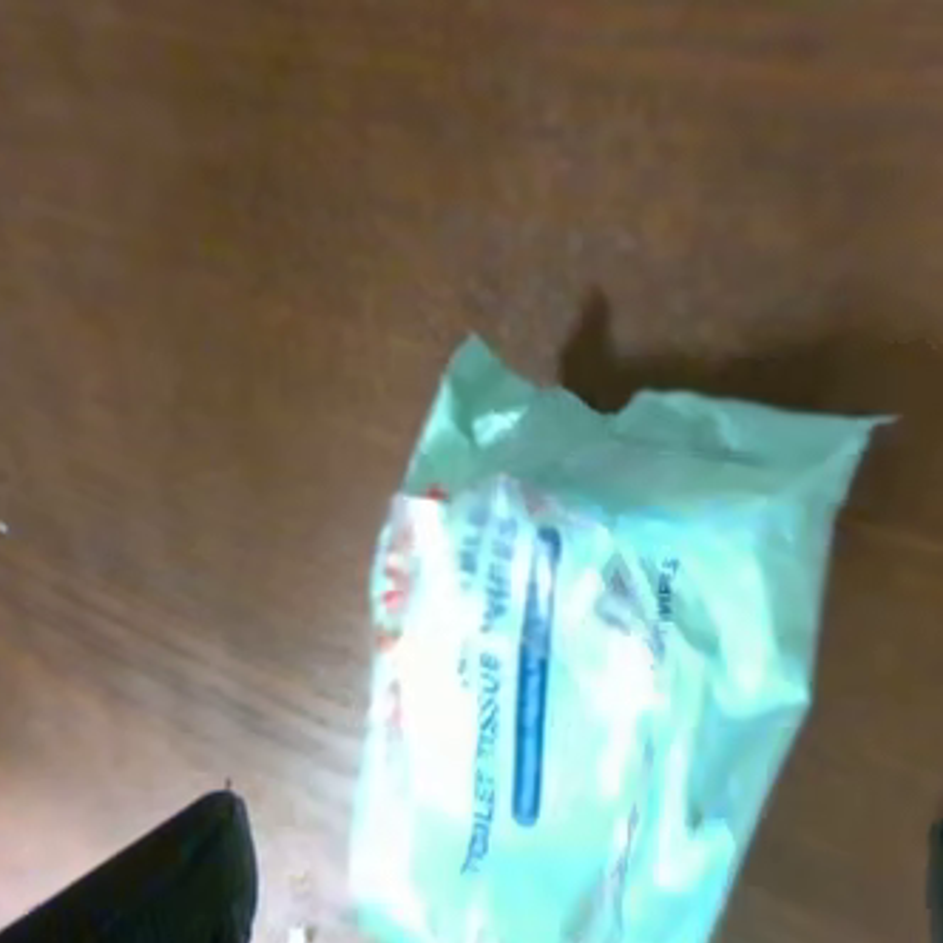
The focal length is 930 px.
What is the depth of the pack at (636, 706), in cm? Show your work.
Physical size ≈ 6.8 cm
Endpoints: (374, 631), (789, 750)
Size in pixels = √((789 - 374)² + (750 - 631)²) = 432 px
Depth = focal length · physical size / size in pixels = 930 · 6.8 / 432 = 14.6 cm
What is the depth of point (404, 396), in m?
0.19
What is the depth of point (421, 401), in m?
0.19
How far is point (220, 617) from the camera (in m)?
0.23
